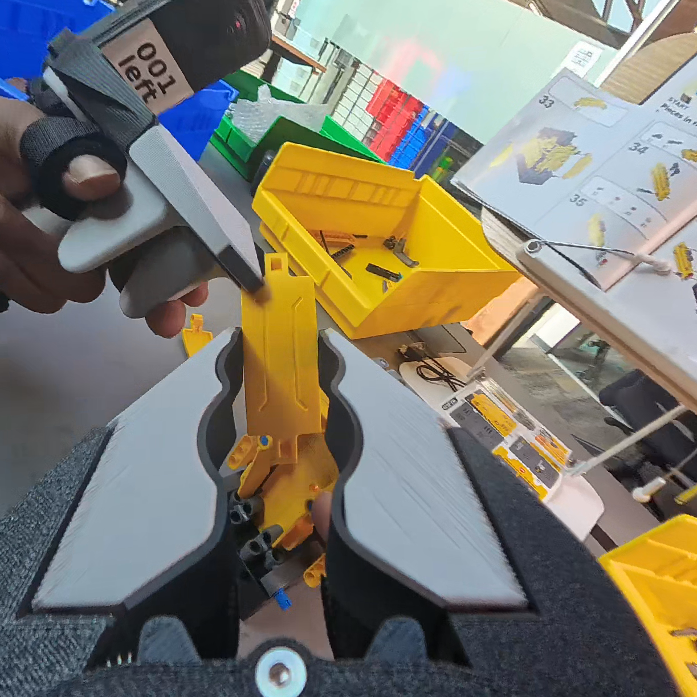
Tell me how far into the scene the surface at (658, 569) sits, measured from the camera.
approximately 0.345 meters
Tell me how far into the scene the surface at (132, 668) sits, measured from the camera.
approximately 0.047 meters
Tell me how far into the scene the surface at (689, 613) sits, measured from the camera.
approximately 0.398 meters
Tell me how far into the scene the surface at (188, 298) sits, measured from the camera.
approximately 0.193 meters
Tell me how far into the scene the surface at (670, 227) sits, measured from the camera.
approximately 0.400 meters
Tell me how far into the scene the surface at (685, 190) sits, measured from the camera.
approximately 0.397 meters
